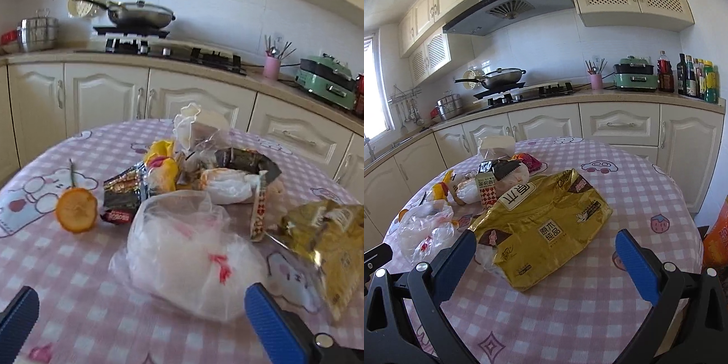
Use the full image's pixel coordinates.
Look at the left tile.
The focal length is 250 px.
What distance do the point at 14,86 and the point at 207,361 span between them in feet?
4.731

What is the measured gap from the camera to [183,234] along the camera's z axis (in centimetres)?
17.9

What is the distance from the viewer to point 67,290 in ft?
0.537

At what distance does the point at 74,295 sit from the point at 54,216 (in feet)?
0.312

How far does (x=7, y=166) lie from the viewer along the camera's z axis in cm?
123.7

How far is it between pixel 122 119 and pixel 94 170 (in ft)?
2.561

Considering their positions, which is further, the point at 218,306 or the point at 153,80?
the point at 153,80

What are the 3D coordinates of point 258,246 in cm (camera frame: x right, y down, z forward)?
(8.2, 6.4, 24.9)

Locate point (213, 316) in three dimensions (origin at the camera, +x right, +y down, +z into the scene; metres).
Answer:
(0.023, 0.086, 0.147)

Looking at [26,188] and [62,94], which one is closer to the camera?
[26,188]

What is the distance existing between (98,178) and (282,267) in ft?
0.765

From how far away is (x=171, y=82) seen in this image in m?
0.911

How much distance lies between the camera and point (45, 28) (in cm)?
122.2

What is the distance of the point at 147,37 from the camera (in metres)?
0.974

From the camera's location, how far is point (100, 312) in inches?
6.13

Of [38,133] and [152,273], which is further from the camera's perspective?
[38,133]

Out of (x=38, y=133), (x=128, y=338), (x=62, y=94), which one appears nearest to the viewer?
(x=128, y=338)

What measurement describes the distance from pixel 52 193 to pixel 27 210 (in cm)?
3.8

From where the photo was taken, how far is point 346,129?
2.641 feet

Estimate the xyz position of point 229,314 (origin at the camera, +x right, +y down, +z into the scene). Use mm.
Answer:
(35, 86, 151)

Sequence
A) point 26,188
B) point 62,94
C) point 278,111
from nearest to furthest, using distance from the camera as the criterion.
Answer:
point 26,188 < point 278,111 < point 62,94

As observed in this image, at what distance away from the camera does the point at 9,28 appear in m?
1.329

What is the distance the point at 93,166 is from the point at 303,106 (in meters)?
0.803
